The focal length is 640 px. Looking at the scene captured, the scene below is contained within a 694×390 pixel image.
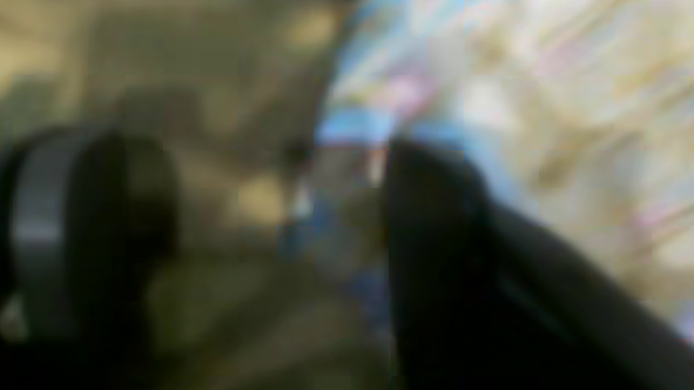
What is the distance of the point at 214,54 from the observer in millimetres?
131

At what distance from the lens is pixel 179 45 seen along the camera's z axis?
0.421ft

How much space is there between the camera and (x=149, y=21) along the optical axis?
127 millimetres

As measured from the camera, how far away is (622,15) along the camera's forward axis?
6.09 inches

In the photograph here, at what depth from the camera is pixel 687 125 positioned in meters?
0.162
